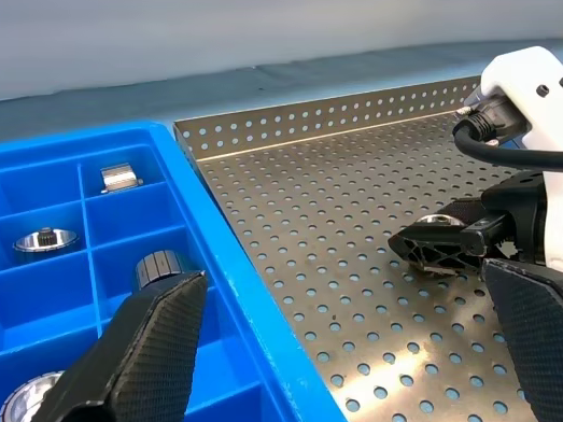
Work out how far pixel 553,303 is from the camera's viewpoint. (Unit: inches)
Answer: 2.9
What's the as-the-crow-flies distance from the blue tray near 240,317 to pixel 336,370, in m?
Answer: 0.067
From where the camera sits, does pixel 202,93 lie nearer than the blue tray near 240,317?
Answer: No.
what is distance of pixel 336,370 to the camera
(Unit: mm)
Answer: 204
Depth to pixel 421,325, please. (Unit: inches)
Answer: 9.0
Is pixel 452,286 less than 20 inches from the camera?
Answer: Yes.
